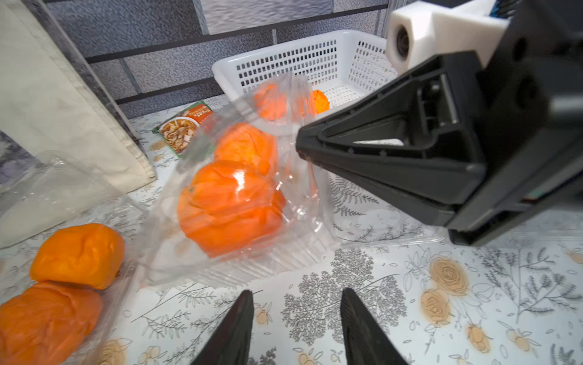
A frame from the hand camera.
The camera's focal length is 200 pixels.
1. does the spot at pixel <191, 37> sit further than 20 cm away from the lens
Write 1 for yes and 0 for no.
1
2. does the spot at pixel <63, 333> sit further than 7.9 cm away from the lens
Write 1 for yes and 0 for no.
1
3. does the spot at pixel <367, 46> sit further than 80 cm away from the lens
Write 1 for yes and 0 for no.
0
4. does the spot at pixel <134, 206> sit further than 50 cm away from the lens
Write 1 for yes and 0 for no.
0
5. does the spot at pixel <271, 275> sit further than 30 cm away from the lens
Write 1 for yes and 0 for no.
0
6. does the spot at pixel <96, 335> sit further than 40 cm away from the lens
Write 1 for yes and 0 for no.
0
